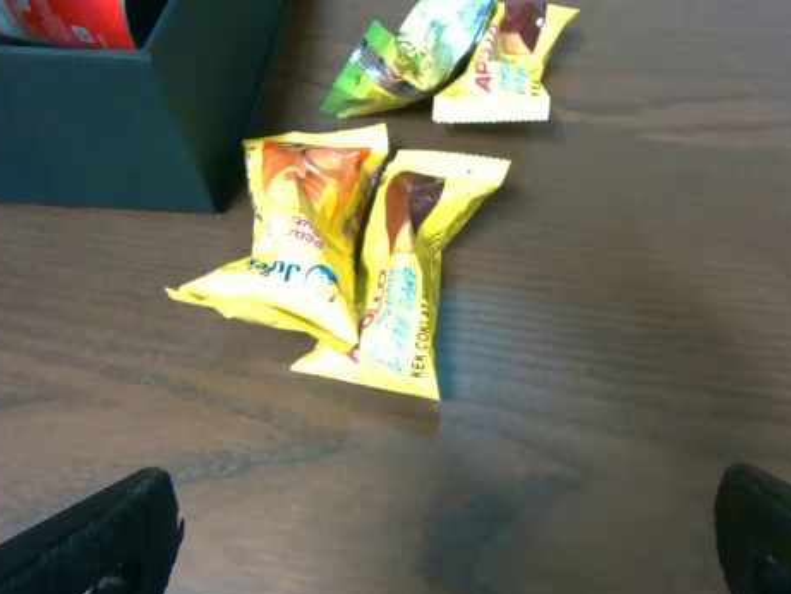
[INFO] Vertical direction from the gripper's centerline to the can in wrist view: Up.
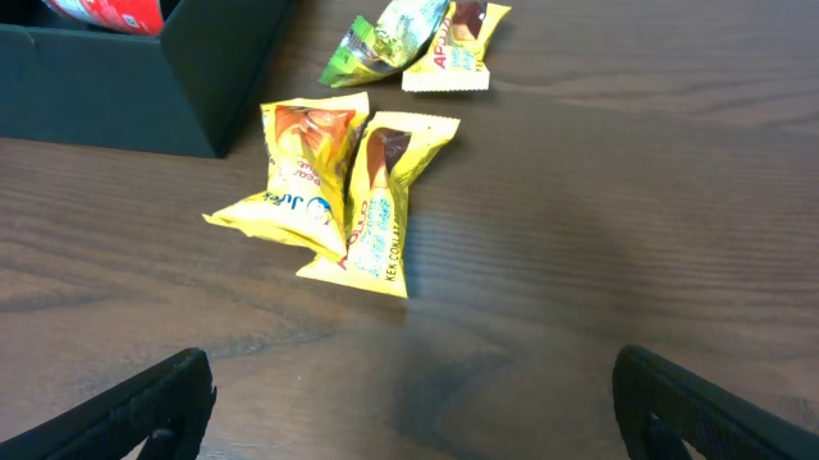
[INFO] Vertical direction from the gripper's centerline to the green packet at (x=376, y=50) in wrist view: Up.
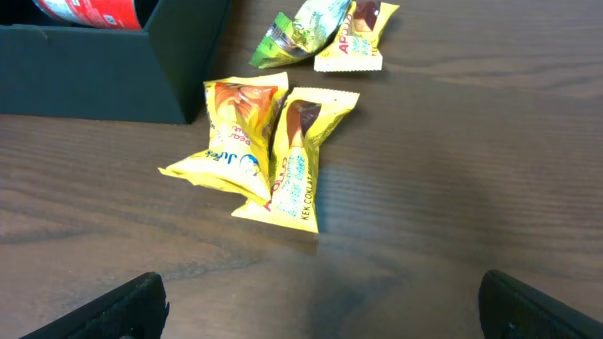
[INFO] Vertical direction from the gripper's centerline to the yellow packet at (x=316, y=106) in wrist view: Up.
